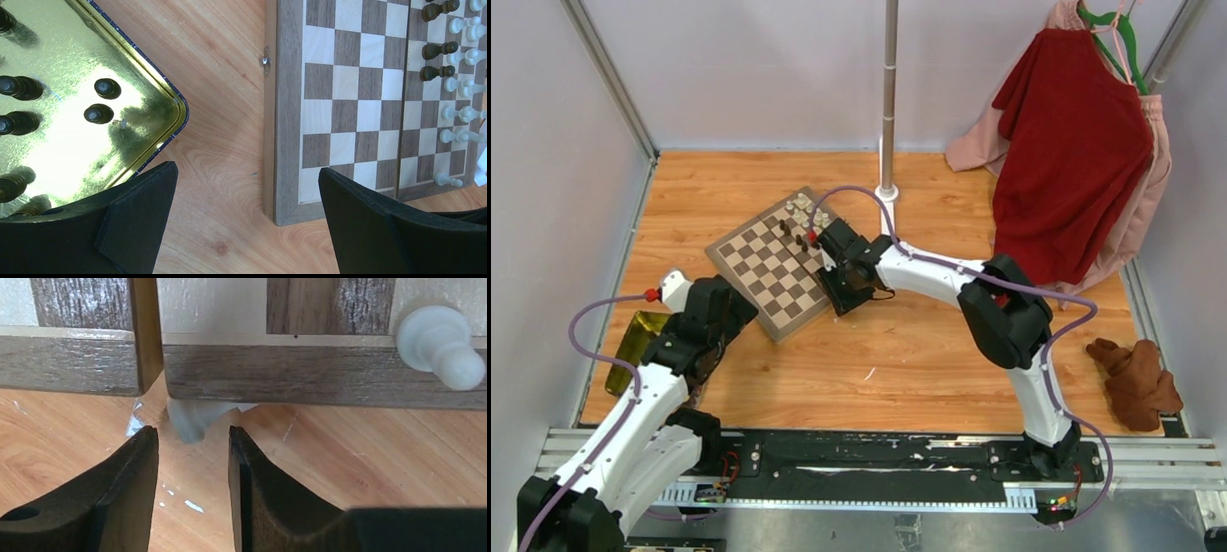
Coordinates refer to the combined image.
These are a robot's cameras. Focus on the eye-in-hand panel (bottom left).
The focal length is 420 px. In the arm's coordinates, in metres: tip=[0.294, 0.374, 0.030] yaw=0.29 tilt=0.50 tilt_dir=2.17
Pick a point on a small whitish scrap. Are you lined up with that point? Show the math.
Small whitish scrap: pixel (190, 417)
Spot straight below the gripper: (193, 434)
Gap right in the image ~ 0.000 m
Gap up in the image ~ 0.008 m
Image right, in the arm's axes = (cos(yaw), sin(yaw)) = (cos(0.29), sin(0.29)) = (0.958, 0.286)
Image up, in the arm's axes = (-sin(yaw), cos(yaw)) = (-0.286, 0.958)
Move = gap right * image right + gap up * image up = 0.000 * (0.958, 0.286) + 0.008 * (-0.286, 0.958) = (-0.002, 0.008) m
Target = tip + move = (0.294, 0.374) + (-0.002, 0.008) = (0.292, 0.382) m
Distance to move = sqrt((-0.002)**2 + 0.008**2) = 0.008 m
Lined up (within 0.02 m)? 0.008 < 0.02, so yes
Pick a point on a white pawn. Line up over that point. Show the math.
White pawn: pixel (440, 348)
Spot straight below the gripper: (193, 434)
Gap right in the image ~ 0.061 m
Gap up in the image ~ 0.048 m
Image right, in the arm's axes = (cos(yaw), sin(yaw)) = (cos(0.29), sin(0.29)) = (0.958, 0.286)
Image up, in the arm's axes = (-sin(yaw), cos(yaw)) = (-0.286, 0.958)
Move = gap right * image right + gap up * image up = 0.061 * (0.958, 0.286) + 0.048 * (-0.286, 0.958) = (0.045, 0.063) m
Target = tip + move = (0.294, 0.374) + (0.045, 0.063) = (0.339, 0.437) m
Distance to move = sqrt(0.045**2 + 0.063**2) = 0.077 m
Lined up before moving (within 0.02 m)? 0.077 >= 0.02, so no
